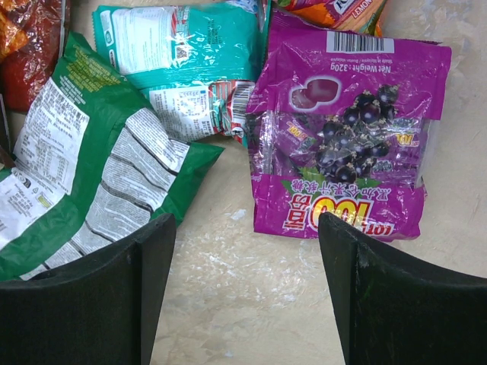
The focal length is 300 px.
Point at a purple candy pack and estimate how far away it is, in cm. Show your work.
Location: (345, 106)
Edge pixels: (248, 117), (427, 150)
Size in pixels = sqrt((427 - 248)^2 + (150 - 117)^2) = 182 px
Physical size: about 13.5 cm
Distance from the camera = focal length * physical size / size in pixels = 300 * 13.5 / 182 = 22.3 cm
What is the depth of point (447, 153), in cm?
26.9
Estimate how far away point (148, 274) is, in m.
0.109
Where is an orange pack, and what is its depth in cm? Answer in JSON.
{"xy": [355, 15], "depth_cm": 24.1}
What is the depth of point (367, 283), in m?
0.089
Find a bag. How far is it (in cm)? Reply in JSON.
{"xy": [100, 170], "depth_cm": 26.6}
